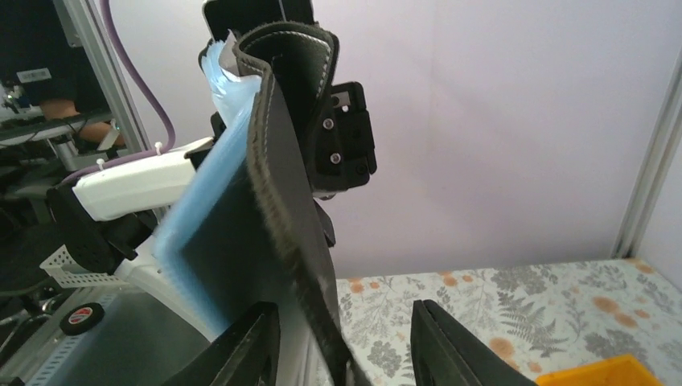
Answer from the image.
Input: How far back from the lens is point (270, 133)? No need to be exact.
Output: 80 millimeters.
Input: What's the camera's distance to point (515, 144)? No need to be exact.
Output: 673 millimeters.
Input: How far would I have to move to get from point (215, 240) to point (646, 59) in a straight line? No need to be exact.
Output: 797 millimeters.
Input: Range to point (215, 240)? No need to be exact.
Output: 79 millimeters.
Input: Let me know the depth of point (32, 51). No need to be exact.
Output: 670 millimeters.
Input: Tell me the distance from the viewpoint to point (646, 59). No need to be exact.
Output: 593 millimeters.
Input: is point (190, 350) nearer to camera compared to point (211, 314)
Output: No.
Input: Can you estimate how far point (190, 350) is from point (270, 133)? No need to be exact.
Output: 717 millimeters.
